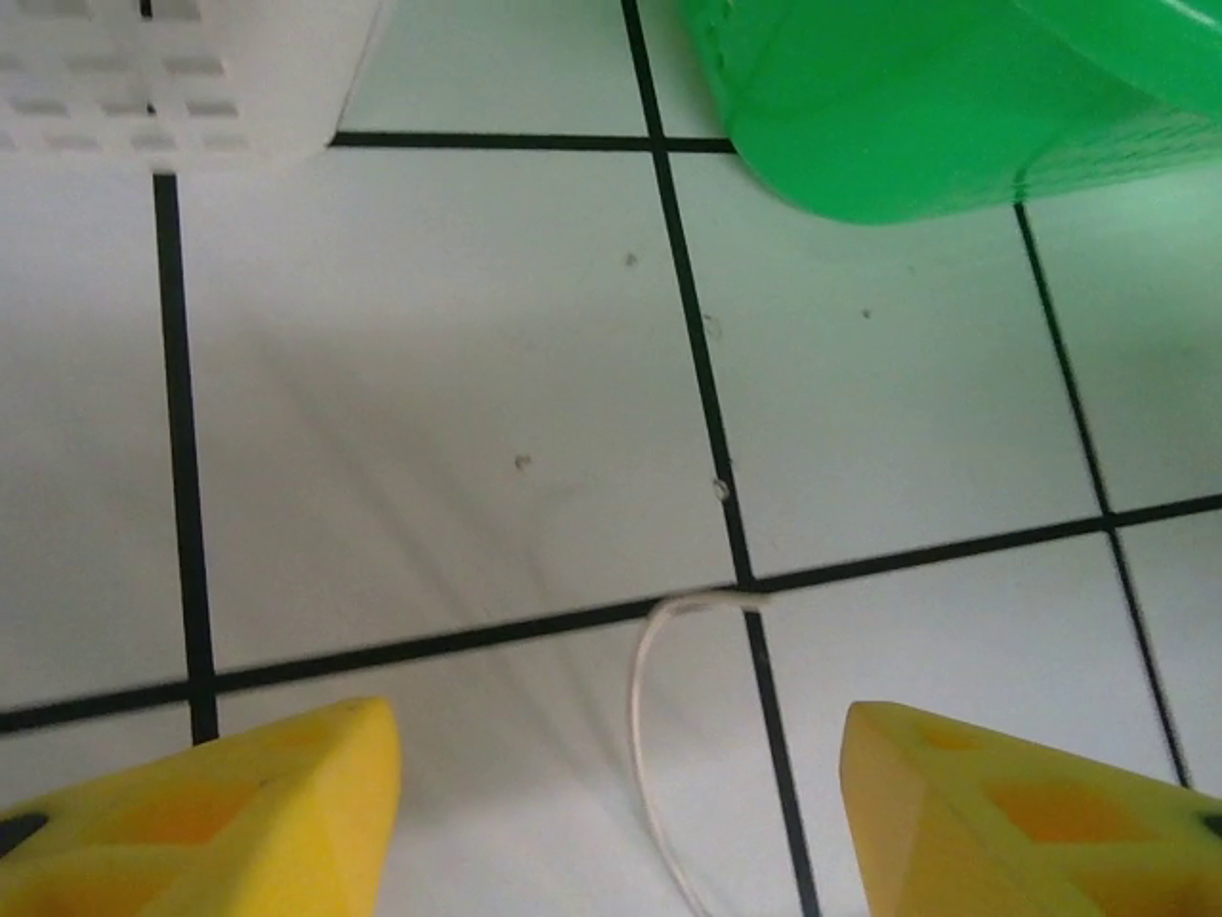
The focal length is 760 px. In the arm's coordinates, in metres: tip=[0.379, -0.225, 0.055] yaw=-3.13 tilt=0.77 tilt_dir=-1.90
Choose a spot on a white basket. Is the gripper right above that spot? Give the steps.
White basket: at (167, 85)
Spot straight below the gripper: (538, 714)
Gap right in the image ≈ -0.062 m
Gap up in the image ≈ 0.083 m
Image right, in the arm's axes = (cos(yaw), sin(yaw)) = (cos(-3.13), sin(-3.13)) = (-1.000, -0.012)
Image up, in the arm's axes = (-sin(yaw), cos(yaw)) = (0.012, -1.000)
Move = gap right × image right + gap up × image up = -0.062 × (-1.000, -0.012) + 0.083 × (0.012, -1.000) = (0.063, -0.082) m
New position = tip + move = (0.379, -0.225) + (0.063, -0.082) = (0.442, -0.307) m
Distance to move = √(0.063² + (-0.082)²) = 0.103 m
Lined up (within 0.02 m)? 0.103 ≥ 0.02, so no
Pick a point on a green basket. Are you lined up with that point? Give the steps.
Green basket: at (875, 109)
Spot straight below the gripper: (538, 714)
Gap right in the image ≈ 0.045 m
Gap up in the image ≈ 0.100 m
Image right, in the arm's axes = (cos(yaw), sin(yaw)) = (cos(-3.13), sin(-3.13)) = (-1.000, -0.012)
Image up, in the arm's axes = (-sin(yaw), cos(yaw)) = (0.012, -1.000)
Move = gap right × image right + gap up × image up = 0.045 × (-1.000, -0.012) + 0.100 × (0.012, -1.000) = (-0.044, -0.101) m
New position = tip + move = (0.379, -0.225) + (-0.044, -0.101) = (0.335, -0.326) m
Distance to move = √((-0.044)² + (-0.101)²) = 0.110 m
Lined up (within 0.02 m)? 0.110 ≥ 0.02, so no
